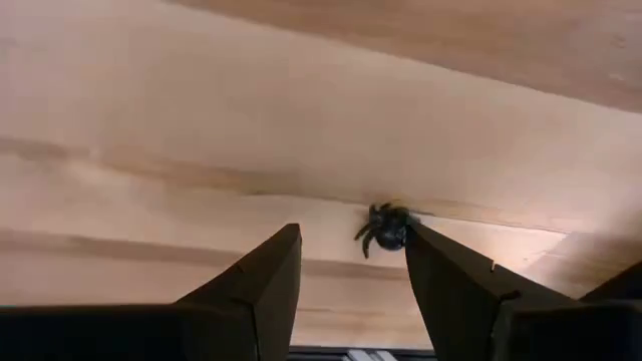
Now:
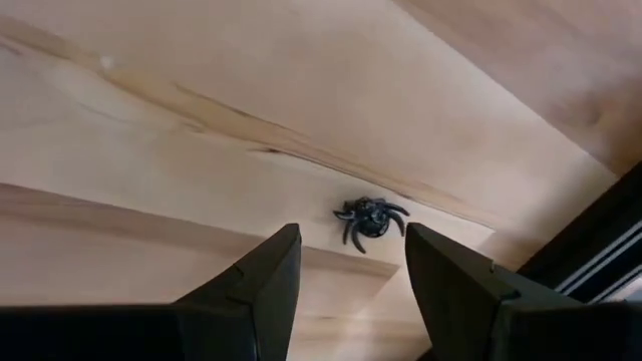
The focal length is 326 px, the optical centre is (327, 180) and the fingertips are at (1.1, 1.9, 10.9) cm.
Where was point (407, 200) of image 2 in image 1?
[427, 216]
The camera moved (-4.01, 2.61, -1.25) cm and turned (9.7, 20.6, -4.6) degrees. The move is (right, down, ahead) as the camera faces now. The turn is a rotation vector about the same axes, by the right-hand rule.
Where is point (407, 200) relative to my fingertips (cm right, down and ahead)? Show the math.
In image 1: (427, 216)
Lens distortion: small
Without the rotation = (427, 216) rotated by (-9.7, -20.6, 4.6) degrees = (303, 275)
Disparity in x = 303 - 407 = -104 px
Pixels from centre = 303 - 327 = -24 px
Depth = (focal length * move right - pixels from centre * move ahead) / disparity = (326 * (-4.01) - (-24) * (-1.25)) / (-104) = (-1307.26 - 30) / (-104) = -1337.26 / (-104) = 12.9 cm
Right of the camera = (x - centre x) * depth / focal length = (407 - 327) * 12.9 / 326 = 3.2 cm
Down from the camera = (y - centre y) * depth / focal length = (200 - 180) * 12.9 / 326 = 0.8 cm
Offset = (right, down, depth) - fingertips = (3.2, 0.8, 12.9) - (1.1, 1.9, 10.9) = (2.1, -1.1, 2.0) cm
Would closing now pinch that exact spot? no
